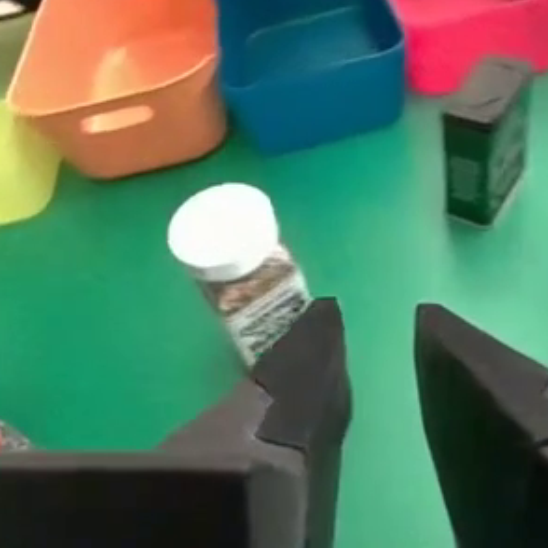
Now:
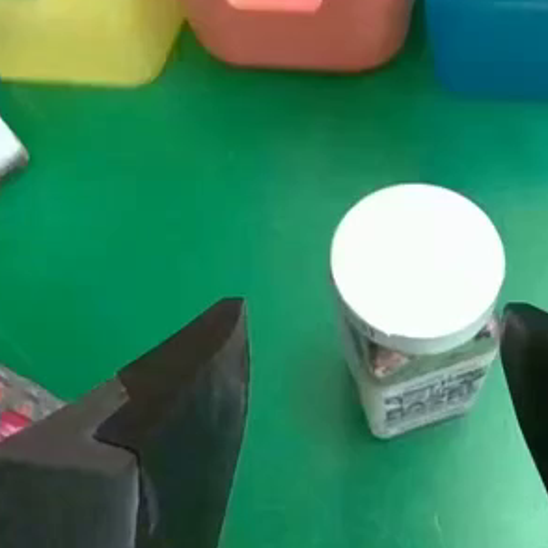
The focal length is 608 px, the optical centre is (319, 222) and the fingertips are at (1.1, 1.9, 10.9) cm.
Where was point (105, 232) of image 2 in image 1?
[32, 324]
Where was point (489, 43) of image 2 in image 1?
[276, 108]
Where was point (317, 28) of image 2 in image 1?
[157, 133]
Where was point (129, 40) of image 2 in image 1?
[20, 182]
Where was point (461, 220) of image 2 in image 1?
[248, 199]
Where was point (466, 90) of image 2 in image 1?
[278, 145]
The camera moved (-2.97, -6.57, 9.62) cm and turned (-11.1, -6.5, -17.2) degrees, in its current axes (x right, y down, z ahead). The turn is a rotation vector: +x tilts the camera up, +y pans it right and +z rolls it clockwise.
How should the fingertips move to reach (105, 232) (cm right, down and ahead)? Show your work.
In image 1: (32, 324)
Lens distortion: small
With the camera's turn undone = (32, 324) rotated by (11.1, 6.5, 17.2) degrees = (113, 130)
Parallax in y = 130 − 232 = -102 px
Pixels from centre = 130 − 222 = -92 px
Depth = (focal length × move down − pixels from centre × move ahead) ÷ parallax = (608 × (-6.57) − (-92) × 9.62) ÷ (-102) = (-3994.56 − (-885.04)) ÷ (-102) = -3109.52 ÷ (-102) = 30.5 cm
Right of the camera = (x − centre x) × depth ÷ focal length = (105 − 319) × 30.5 ÷ 608 = -10.7 cm
Down from the camera = (y − centre y) × depth ÷ focal length = (232 − 222) × 30.5 ÷ 608 = 0.5 cm
Offset = (right, down, depth) − fingertips = (-10.7, 0.5, 30.5) − (1.1, 1.9, 10.9) = (-11.8, -1.4, 19.6) cm
Is that point where the fingertips would close? no
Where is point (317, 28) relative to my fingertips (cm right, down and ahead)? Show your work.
In image 1: (157, 133)
Lens distortion: small
With the camera's turn undone = (157, 133) rotated by (11.1, 6.5, 17.2) degrees = (274, -24)
Parallax in y = -24 − 28 = -52 px
Pixels from centre = -24 − 222 = -246 px
Depth = (focal length × move down − pixels from centre × move ahead) ÷ parallax = (608 × (-6.57) − (-246) × 9.62) ÷ (-52) = (-3994.56 − (-2366.52)) ÷ (-52) = -1628.04 ÷ (-52) = 31.3 cm
Right of the camera = (x − centre x) × depth ÷ focal length = (317 − 319) × 31.3 ÷ 608 = -0.1 cm
Down from the camera = (y − centre y) × depth ÷ focal length = (28 − 222) × 31.3 ÷ 608 = -10.0 cm
Offset = (right, down, depth) − fingertips = (-0.1, -10.0, 31.3) − (1.1, 1.9, 10.9) = (-1.2, -11.9, 20.4) cm
Is that point where the fingertips would close? no
